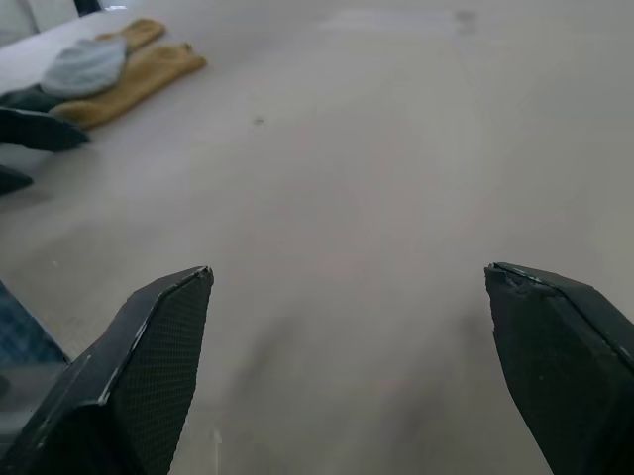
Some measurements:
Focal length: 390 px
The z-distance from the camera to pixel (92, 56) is 15.7 inches.
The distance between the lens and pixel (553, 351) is 2.7 inches.
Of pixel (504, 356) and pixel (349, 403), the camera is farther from pixel (349, 403).
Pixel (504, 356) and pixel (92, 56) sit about 18.3 inches from each other.
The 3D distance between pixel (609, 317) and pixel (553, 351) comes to 0.4 inches.
